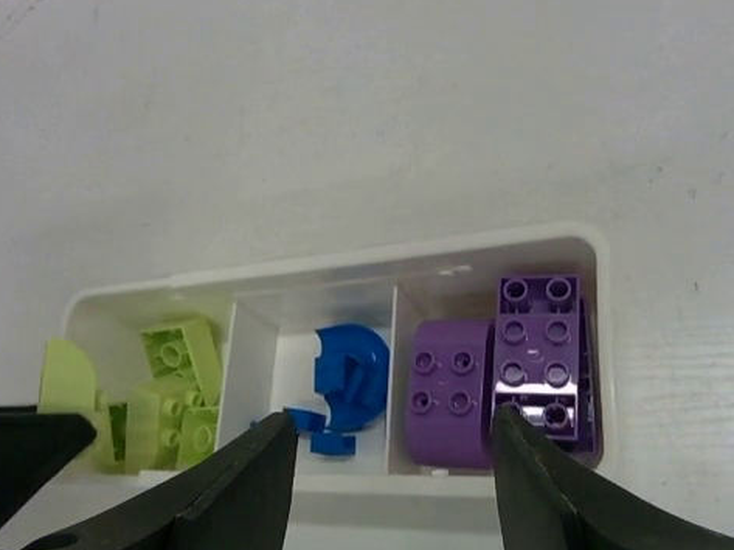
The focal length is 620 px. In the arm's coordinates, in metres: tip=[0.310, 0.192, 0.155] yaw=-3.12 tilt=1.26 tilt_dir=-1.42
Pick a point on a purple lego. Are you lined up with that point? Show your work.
Purple lego: at (447, 414)
Going straight down, the gripper lands at: (524, 490)
Gap right in the picture ≈ -0.016 m
Gap up in the picture ≈ 0.024 m
Picture right, in the arm's axes = (cos(yaw), sin(yaw)) = (cos(-3.12), sin(-3.12)) = (-1.000, -0.022)
Picture up, in the arm's axes = (-sin(yaw), cos(yaw)) = (0.022, -1.000)
Move = gap right × picture right + gap up × picture up = -0.016 × (-1.000, -0.022) + 0.024 × (0.022, -1.000) = (0.017, -0.024) m
New position = tip + move = (0.310, 0.192) + (0.017, -0.024) = (0.327, 0.168) m
Length of the move = √(0.017² + (-0.024)²) = 0.029 m
Lined up (within 0.02 m)? 0.029 ≥ 0.02, so no
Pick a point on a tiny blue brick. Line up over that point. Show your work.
Tiny blue brick: at (334, 445)
Going straight down, the gripper lands at: (524, 490)
Gap right in the picture ≈ -0.082 m
Gap up in the picture ≈ 0.023 m
Picture right, in the arm's axes = (cos(yaw), sin(yaw)) = (cos(-3.12), sin(-3.12)) = (-1.000, -0.022)
Picture up, in the arm's axes = (-sin(yaw), cos(yaw)) = (0.022, -1.000)
Move = gap right × picture right + gap up × picture up = -0.082 × (-1.000, -0.022) + 0.023 × (0.022, -1.000) = (0.083, -0.021) m
New position = tip + move = (0.310, 0.192) + (0.083, -0.021) = (0.393, 0.171) m
Length of the move = √(0.083² + (-0.021)²) = 0.086 m
Lined up before moving (within 0.02 m)? 0.086 ≥ 0.02, so no
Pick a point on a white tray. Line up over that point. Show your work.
White tray: at (264, 308)
Going straight down, the gripper lands at: (524, 490)
Gap right in the picture ≈ -0.114 m
Gap up in the picture ≈ 0.090 m
Picture right, in the arm's axes = (cos(yaw), sin(yaw)) = (cos(-3.12), sin(-3.12)) = (-1.000, -0.022)
Picture up, in the arm's axes = (-sin(yaw), cos(yaw)) = (0.022, -1.000)
Move = gap right × picture right + gap up × picture up = -0.114 × (-1.000, -0.022) + 0.090 × (0.022, -1.000) = (0.116, -0.087) m
New position = tip + move = (0.310, 0.192) + (0.116, -0.087) = (0.426, 0.105) m
Length of the move = √(0.116² + (-0.087)²) = 0.145 m
Lined up before moving (within 0.02 m)? 0.145 ≥ 0.02, so no
